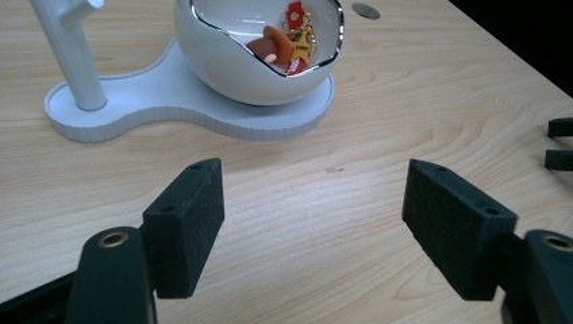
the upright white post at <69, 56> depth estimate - 0.18 meters
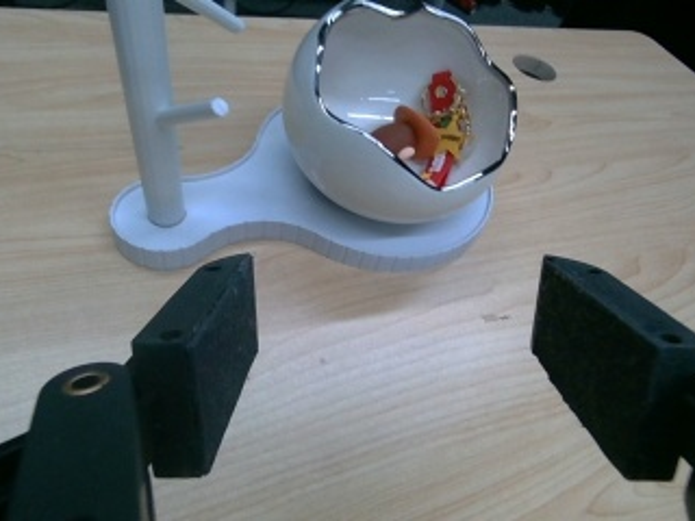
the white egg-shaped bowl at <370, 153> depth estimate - 0.22 meters
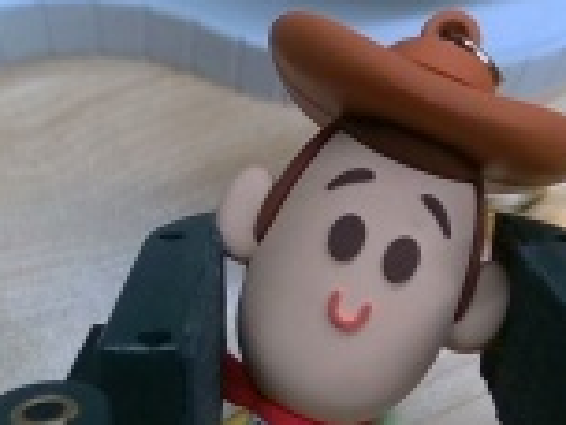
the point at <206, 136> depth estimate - 0.17 meters
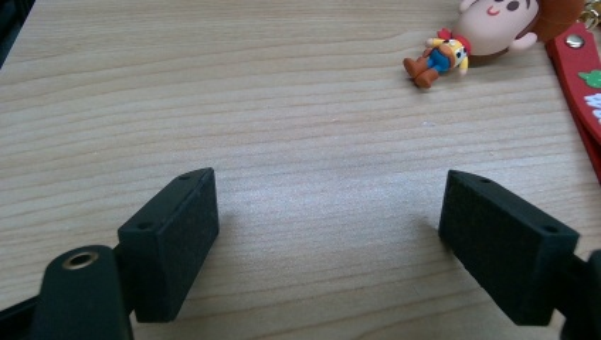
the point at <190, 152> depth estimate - 0.12 meters
